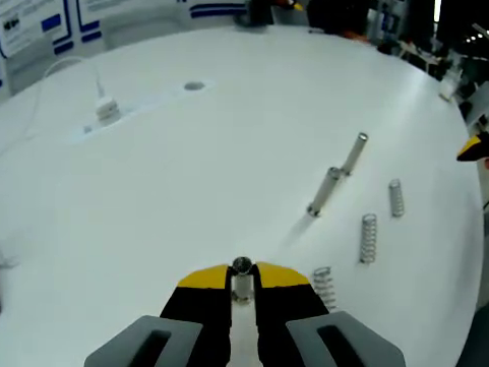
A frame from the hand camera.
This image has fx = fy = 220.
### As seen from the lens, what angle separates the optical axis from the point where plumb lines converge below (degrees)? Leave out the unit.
40

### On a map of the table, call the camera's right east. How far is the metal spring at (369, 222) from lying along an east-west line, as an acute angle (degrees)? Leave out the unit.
73

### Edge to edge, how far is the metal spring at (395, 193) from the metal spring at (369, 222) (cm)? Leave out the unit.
3.2

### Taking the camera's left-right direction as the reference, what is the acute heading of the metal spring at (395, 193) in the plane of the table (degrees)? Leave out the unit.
76

